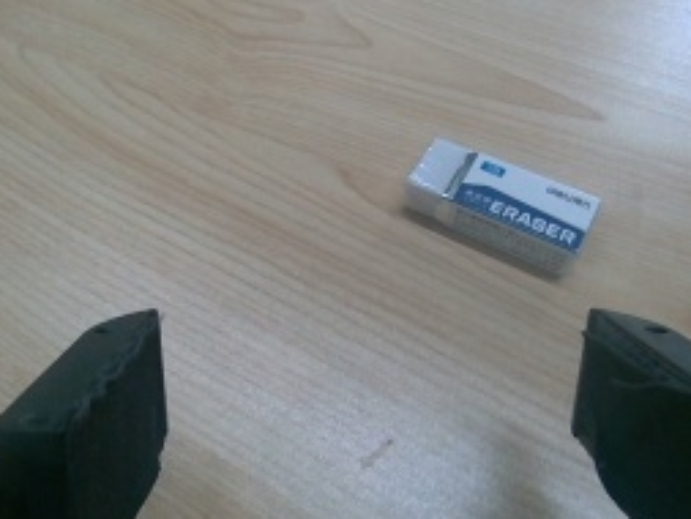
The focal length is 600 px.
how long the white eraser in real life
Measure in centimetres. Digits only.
4.3
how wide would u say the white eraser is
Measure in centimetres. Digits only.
2.0
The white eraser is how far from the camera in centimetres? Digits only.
13.7
